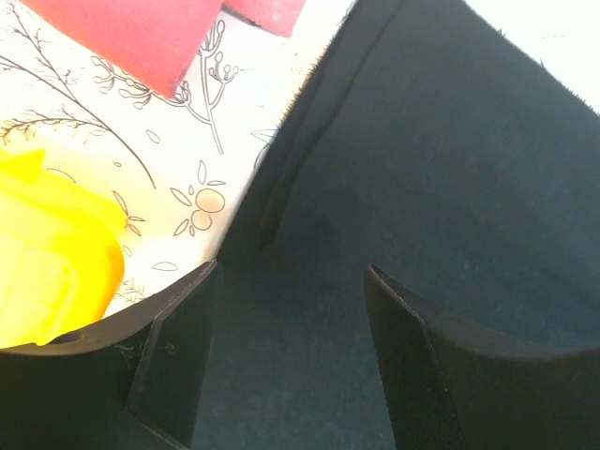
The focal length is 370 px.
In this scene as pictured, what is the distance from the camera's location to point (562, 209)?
17.6 cm

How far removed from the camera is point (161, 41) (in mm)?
117

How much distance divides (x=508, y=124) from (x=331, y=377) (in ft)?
0.45

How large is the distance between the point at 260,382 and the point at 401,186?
102mm

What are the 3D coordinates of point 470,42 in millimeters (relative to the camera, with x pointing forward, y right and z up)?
(149, 73, 76)

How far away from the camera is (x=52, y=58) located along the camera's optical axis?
0.456 ft

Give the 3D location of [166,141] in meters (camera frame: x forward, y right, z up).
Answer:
(0.153, -0.053, 0.036)

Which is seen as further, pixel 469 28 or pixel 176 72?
pixel 469 28

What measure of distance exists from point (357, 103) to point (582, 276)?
0.14 m

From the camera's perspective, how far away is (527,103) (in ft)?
0.52

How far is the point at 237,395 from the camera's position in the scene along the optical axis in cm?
15.8

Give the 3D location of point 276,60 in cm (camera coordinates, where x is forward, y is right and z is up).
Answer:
(14.6, -0.7, 6.7)

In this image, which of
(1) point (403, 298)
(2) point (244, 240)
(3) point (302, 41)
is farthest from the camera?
(2) point (244, 240)

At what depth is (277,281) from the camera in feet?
0.49

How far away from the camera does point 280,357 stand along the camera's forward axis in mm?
155

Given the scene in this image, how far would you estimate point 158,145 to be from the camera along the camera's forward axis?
15.3cm

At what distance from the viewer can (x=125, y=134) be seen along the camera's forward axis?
0.15 meters

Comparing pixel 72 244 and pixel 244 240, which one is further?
pixel 244 240

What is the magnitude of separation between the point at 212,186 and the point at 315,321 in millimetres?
73

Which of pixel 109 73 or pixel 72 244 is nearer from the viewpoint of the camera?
pixel 72 244

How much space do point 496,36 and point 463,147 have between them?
46mm

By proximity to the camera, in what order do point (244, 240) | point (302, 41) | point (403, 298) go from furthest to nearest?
point (244, 240) > point (302, 41) > point (403, 298)

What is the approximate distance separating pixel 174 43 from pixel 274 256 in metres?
0.08
